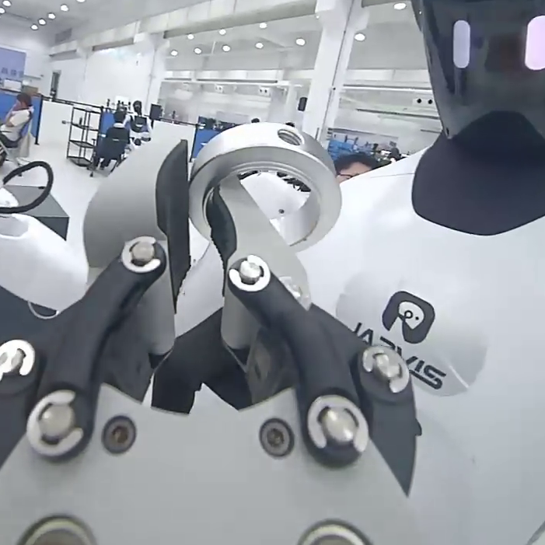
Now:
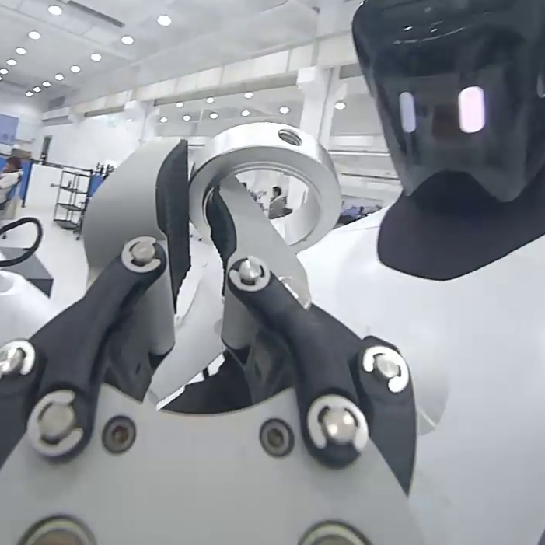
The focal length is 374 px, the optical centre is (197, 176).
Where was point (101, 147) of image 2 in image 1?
[111, 82]
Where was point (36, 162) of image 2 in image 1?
[46, 99]
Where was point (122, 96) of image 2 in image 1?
[131, 28]
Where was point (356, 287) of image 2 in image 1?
[386, 238]
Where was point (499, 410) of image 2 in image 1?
[536, 374]
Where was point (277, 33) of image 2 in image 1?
out of view
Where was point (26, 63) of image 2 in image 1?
out of view
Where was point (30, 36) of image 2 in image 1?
out of view
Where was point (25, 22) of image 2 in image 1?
out of view
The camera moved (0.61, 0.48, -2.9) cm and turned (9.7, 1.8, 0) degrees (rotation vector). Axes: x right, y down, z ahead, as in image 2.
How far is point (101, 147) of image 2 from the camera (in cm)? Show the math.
Same point in image 1: (111, 82)
Lens distortion: small
Without the rotation = (111, 82) rotated by (-9.7, -1.8, 0) degrees = (101, 147)
Parallax in x = 101 - 101 = 0 px, too small to triangulate
Depth ~ 744.2 cm
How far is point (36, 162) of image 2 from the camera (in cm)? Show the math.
Same point in image 1: (46, 99)
Lens distortion: small
Without the rotation = (46, 99) rotated by (-9.7, -1.8, 0) degrees = (35, 163)
Parallax in x = 35 - 36 = -1 px, too small to triangulate
Depth ~ 678.4 cm
